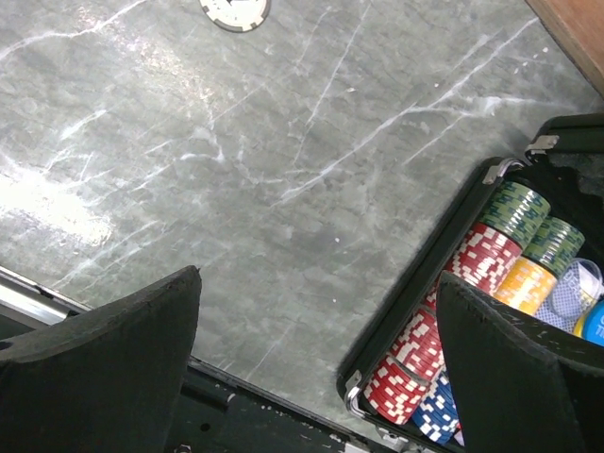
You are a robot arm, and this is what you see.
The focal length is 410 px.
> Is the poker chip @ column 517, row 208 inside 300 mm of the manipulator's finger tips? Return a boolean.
True
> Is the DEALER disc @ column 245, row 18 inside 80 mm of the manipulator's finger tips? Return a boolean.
False
